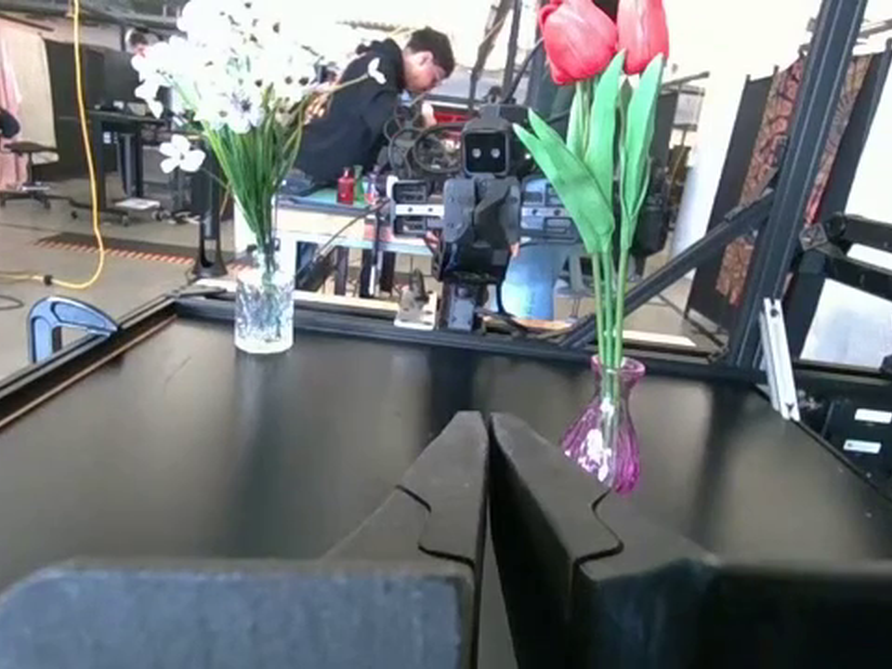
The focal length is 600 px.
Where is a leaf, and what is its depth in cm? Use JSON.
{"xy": [603, 121], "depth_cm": 34.8}
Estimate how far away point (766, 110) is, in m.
3.652
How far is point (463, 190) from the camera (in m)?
0.575
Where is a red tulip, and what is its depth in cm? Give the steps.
Location: (593, 43)
Edges: (546, 45), (616, 30)
Span in the image = √((616 - 546)² + (45 - 30)²) = 72 px
Physical span ≈ 3.9 cm
Distance = focal length × physical span / span in the image = 600 × 3.9 / 72 = 32.5 cm
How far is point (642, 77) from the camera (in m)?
0.330
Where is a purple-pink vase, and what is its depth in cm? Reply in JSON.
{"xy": [603, 435], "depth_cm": 42.6}
